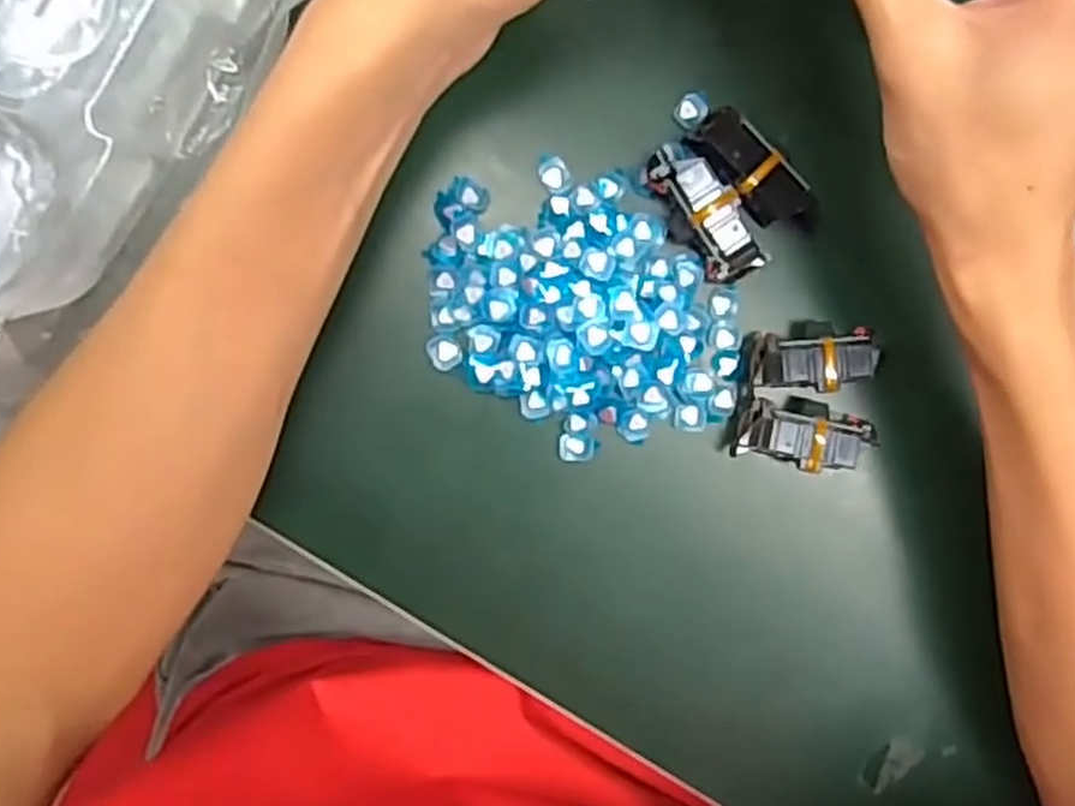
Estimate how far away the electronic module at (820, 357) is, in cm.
33.7
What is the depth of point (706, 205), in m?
0.32
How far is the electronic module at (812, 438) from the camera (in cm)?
34.2
